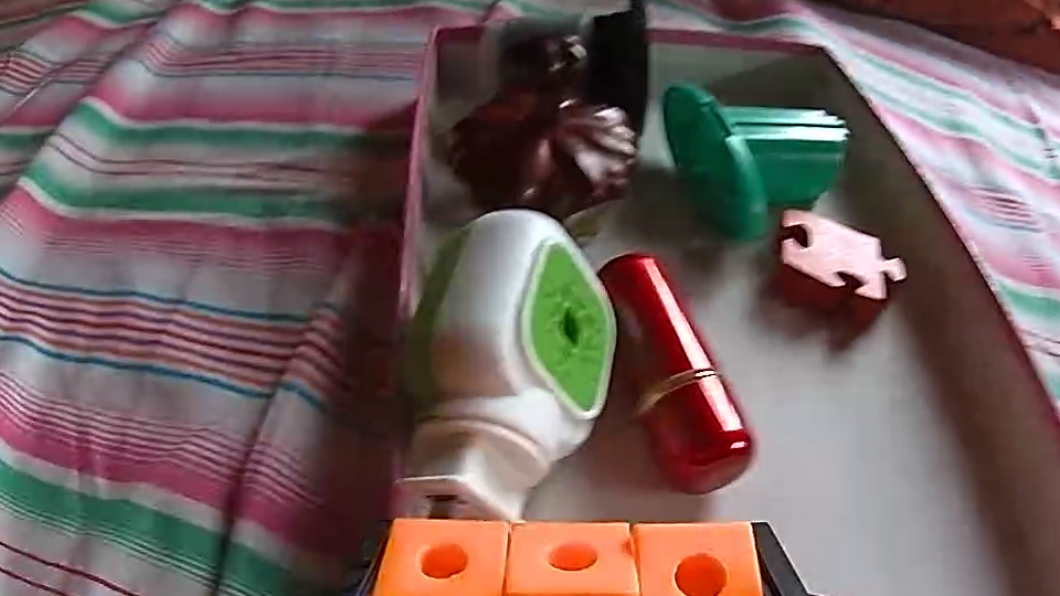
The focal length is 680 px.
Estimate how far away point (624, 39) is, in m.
0.239
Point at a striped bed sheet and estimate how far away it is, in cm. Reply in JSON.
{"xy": [84, 248], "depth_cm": 22.9}
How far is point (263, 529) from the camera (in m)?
0.160
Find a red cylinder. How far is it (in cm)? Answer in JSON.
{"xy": [697, 433], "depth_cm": 16.9}
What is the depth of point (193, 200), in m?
0.245
